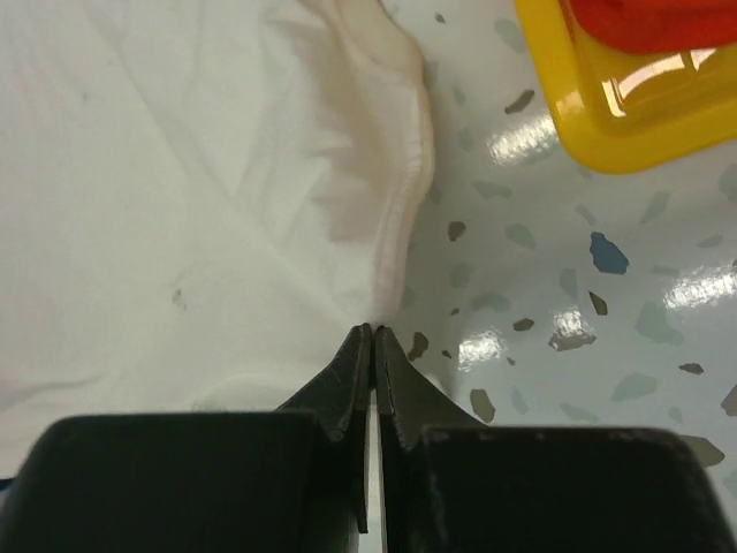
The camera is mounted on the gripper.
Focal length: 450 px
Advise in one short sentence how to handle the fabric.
Pinch a raised fold gently and lift it slowly so it doesn't snag or drag.
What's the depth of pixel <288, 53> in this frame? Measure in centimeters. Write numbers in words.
twenty-two centimetres
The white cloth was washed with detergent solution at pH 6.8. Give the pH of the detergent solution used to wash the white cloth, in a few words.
pH 6.8
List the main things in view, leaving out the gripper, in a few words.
White cloth, yellow container, red item, speckled surface
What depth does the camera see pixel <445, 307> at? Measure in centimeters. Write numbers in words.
twenty-four centimetres
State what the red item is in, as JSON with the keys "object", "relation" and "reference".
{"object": "red item", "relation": "in", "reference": "yellow container"}
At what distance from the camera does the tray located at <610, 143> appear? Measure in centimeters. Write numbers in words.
thirteen centimetres
